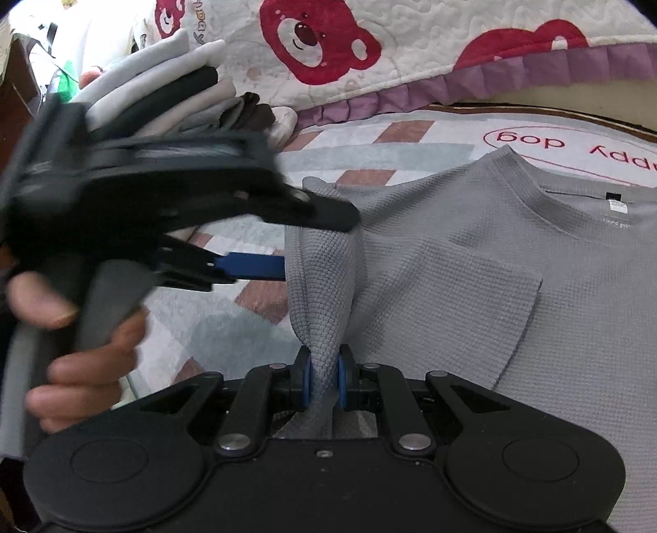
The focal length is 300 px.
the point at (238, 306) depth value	27.1 cm
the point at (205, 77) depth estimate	35.6 cm
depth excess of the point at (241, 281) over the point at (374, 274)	10.2 cm
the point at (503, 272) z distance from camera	15.6 cm
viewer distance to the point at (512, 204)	18.9 cm
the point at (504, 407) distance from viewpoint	6.6 cm
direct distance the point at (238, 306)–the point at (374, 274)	13.7 cm
